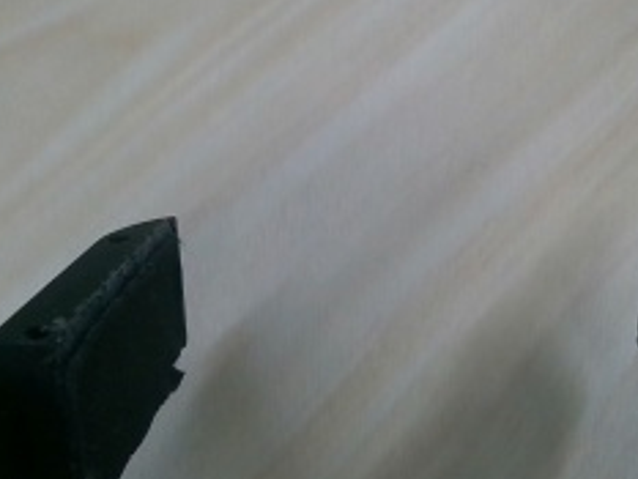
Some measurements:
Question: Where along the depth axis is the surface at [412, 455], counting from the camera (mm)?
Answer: 110

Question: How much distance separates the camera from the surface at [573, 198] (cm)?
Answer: 13

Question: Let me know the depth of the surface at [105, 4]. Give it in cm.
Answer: 15

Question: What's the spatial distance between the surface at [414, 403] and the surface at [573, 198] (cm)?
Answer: 6

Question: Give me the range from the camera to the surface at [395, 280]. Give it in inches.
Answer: 5

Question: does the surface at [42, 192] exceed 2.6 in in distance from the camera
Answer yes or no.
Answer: yes

